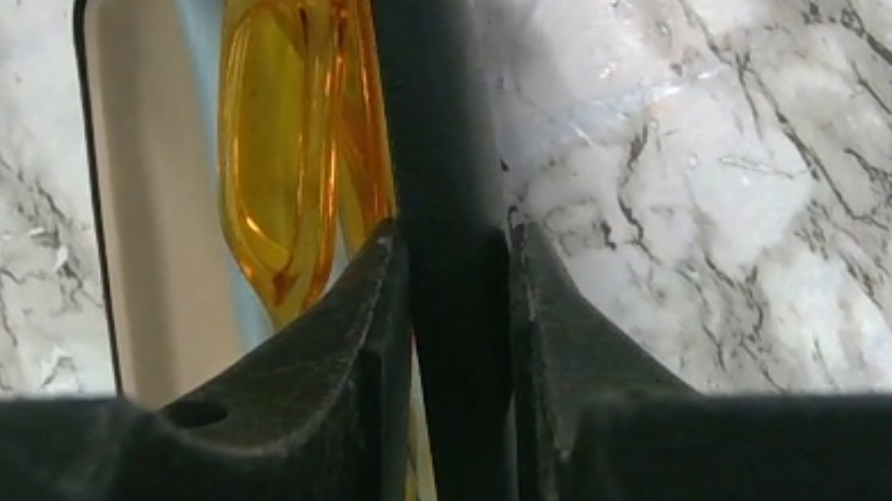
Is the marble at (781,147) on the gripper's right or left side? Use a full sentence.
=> With the gripper as reference, the marble at (781,147) sits to the right.
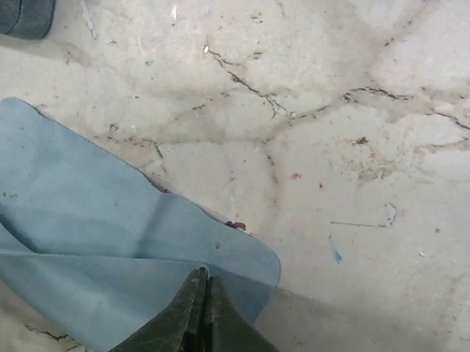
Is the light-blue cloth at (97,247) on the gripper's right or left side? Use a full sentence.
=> With the gripper as reference, the light-blue cloth at (97,247) sits to the left.
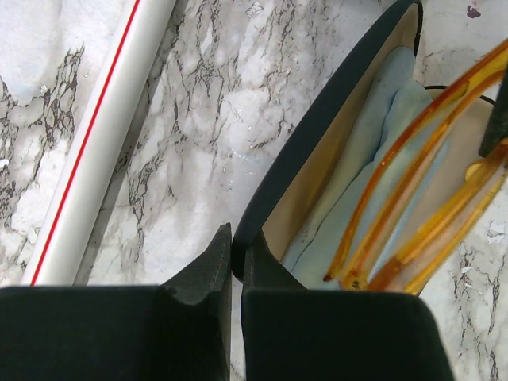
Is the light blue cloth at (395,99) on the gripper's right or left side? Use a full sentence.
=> With the gripper as reference, the light blue cloth at (395,99) sits to the right.
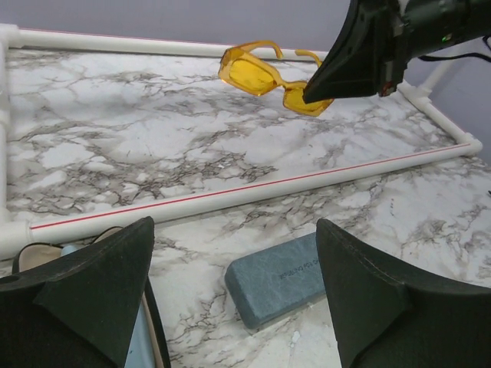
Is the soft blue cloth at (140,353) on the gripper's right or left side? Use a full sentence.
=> With the gripper as reference, the soft blue cloth at (140,353) sits to the left.
